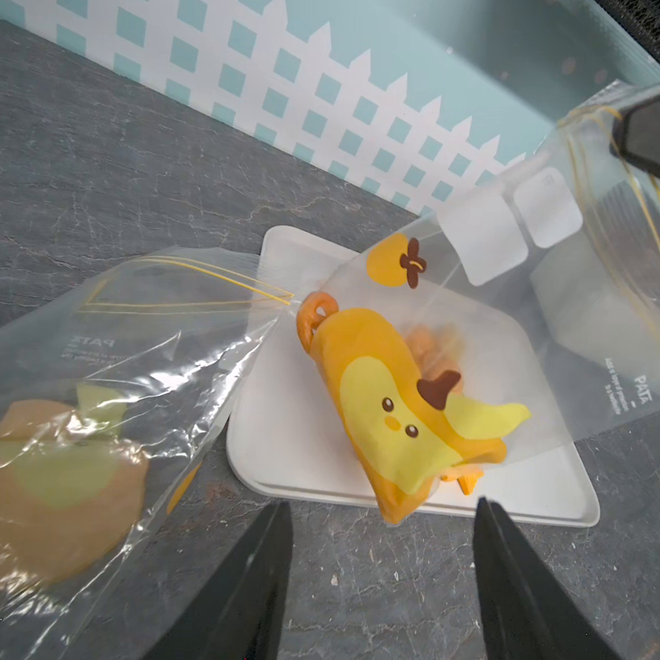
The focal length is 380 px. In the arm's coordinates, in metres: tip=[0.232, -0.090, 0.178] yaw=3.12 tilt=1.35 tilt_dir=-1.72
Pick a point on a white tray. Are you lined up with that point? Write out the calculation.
White tray: at (288, 445)
Spot straight below the gripper: (213, 648)
Error right in the picture: about 0.019 m
Error up in the picture: about 0.107 m
Picture right, in the arm's axes = (cos(yaw), sin(yaw)) = (cos(3.12), sin(3.12)) = (-1.000, 0.022)
Picture up, in the arm's axes = (-sin(yaw), cos(yaw)) = (-0.022, -1.000)
Move = error right * picture right + error up * picture up = 0.019 * (-1.000, 0.022) + 0.107 * (-0.022, -1.000) = (-0.021, -0.107) m
Goal = tip + move = (0.232, -0.090) + (-0.021, -0.107) = (0.211, -0.197) m
Length of the move = sqrt((-0.021)^2 + (-0.107)^2) = 0.109 m
Lined up (within 0.02 m)? 0.109 >= 0.02, so no
